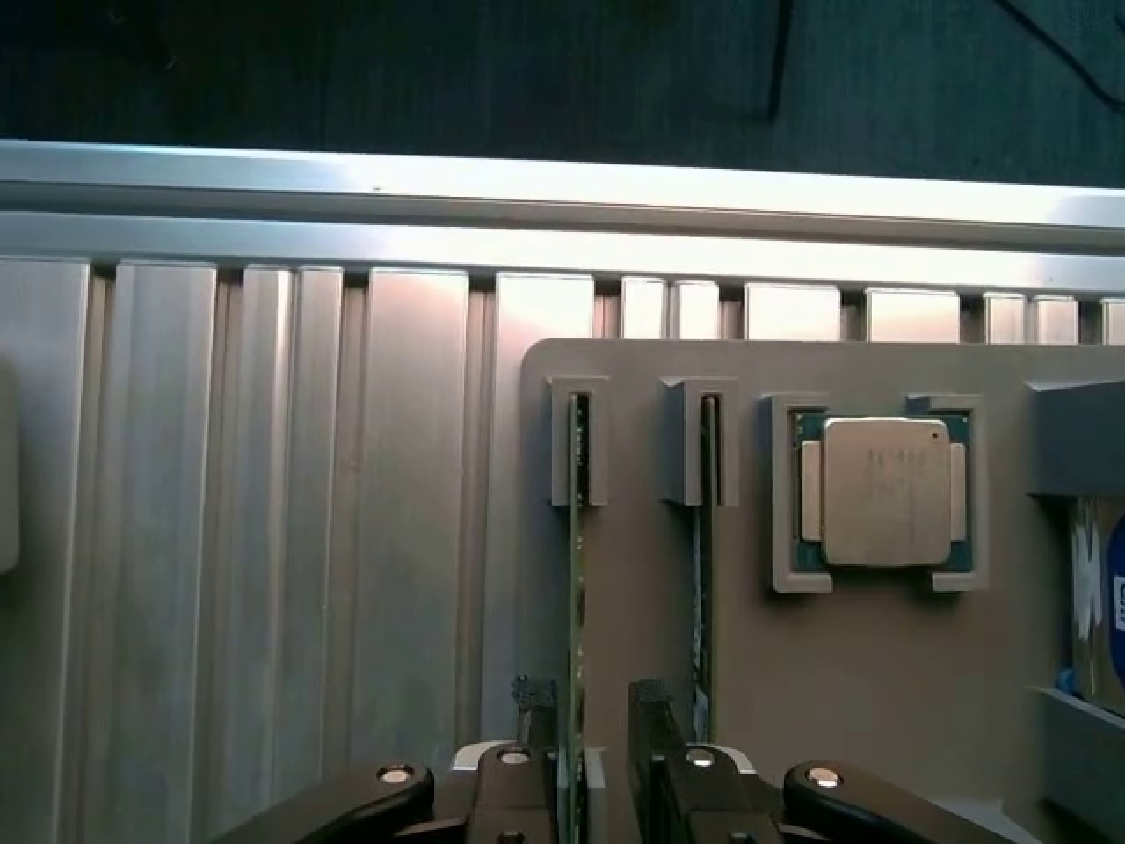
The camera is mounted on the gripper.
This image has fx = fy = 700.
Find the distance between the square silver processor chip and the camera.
19.9 cm
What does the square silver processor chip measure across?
3.8 cm
